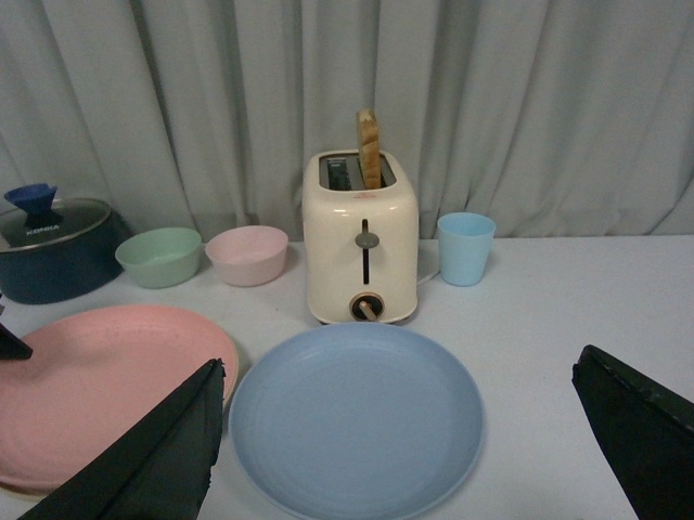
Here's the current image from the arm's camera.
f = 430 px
The tool-frame vertical offset from the gripper line to the blue plate near (x=356, y=417) comes out to 0.260 m down.
The tool-frame vertical offset from the gripper line to the pink plate near (x=102, y=385) comes out to 0.262 m down.
Projected onto the approach axis, the distance from the fingertips to the pink plate near (x=102, y=385) comes to 0.247 m.
In the gripper's forward direction, the gap from the tips to the blue plate near (x=356, y=417) measures 0.205 m.
